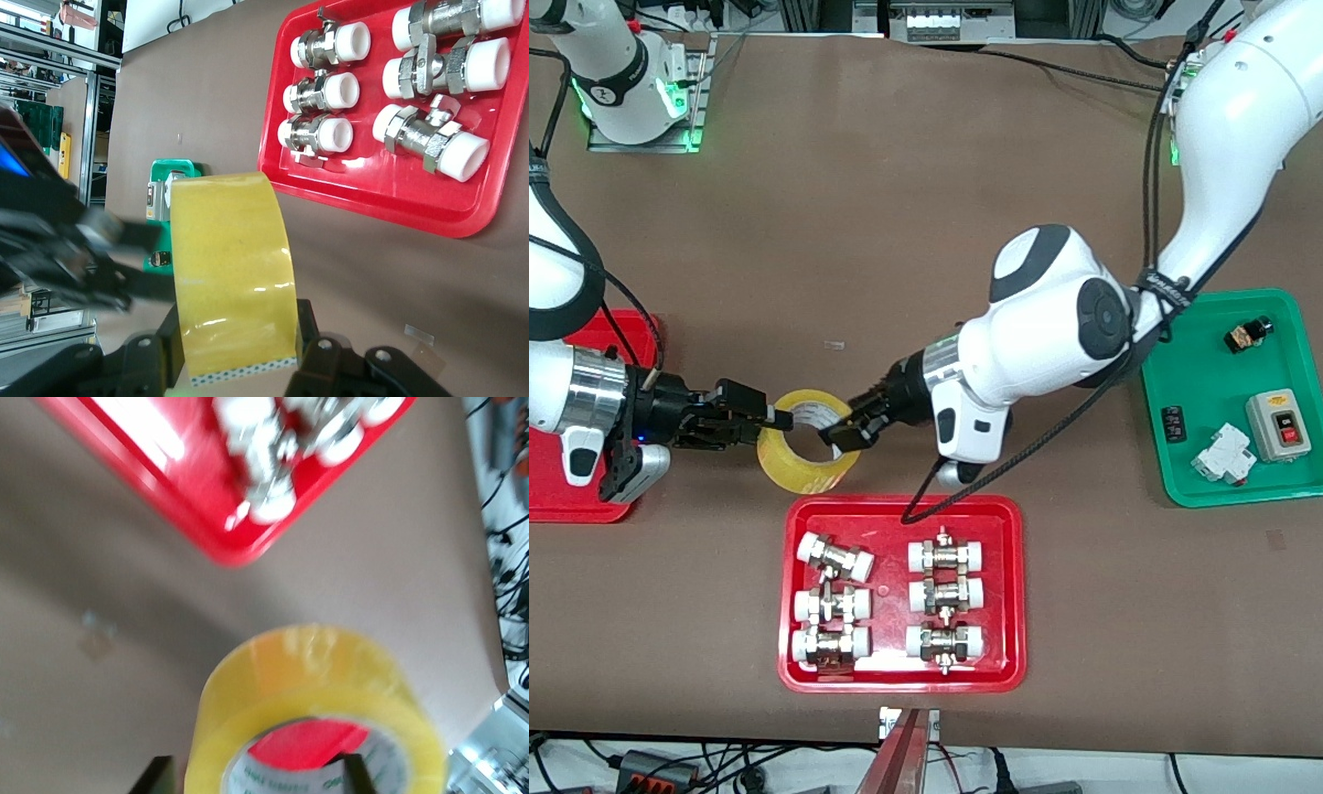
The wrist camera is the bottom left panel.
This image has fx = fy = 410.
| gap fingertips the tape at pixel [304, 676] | 4 centimetres. |
